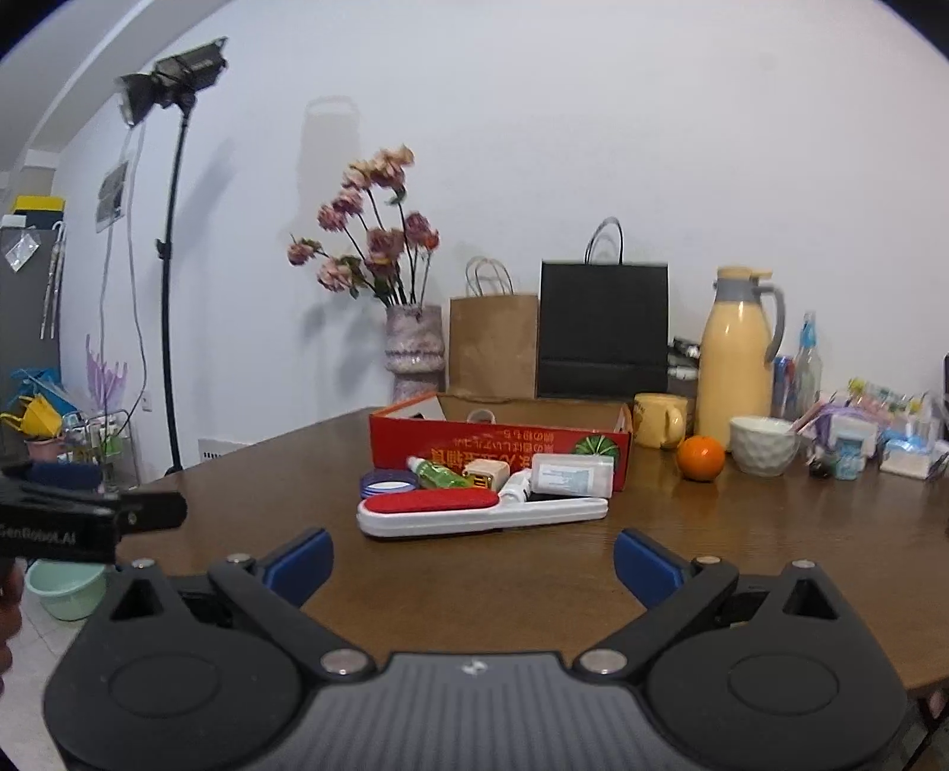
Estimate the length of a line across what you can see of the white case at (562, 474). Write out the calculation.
Real size: about 8.4 cm
Edge pixels: (531, 473), (613, 478)
Apparent size = sqrt((613 - 531)^2 + (478 - 473)^2) = 82 px
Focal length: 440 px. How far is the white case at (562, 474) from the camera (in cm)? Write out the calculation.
Depth = focal length * real size / apparent size = 440 * 8.4 / 82 = 45.1 cm
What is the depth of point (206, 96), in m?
1.118
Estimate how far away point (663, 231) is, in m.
0.828
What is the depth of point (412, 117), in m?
0.931
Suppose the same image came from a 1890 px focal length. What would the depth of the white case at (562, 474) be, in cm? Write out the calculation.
Depth = focal length * real size / apparent size = 1890 * 8.4 / 82 = 193.6 cm
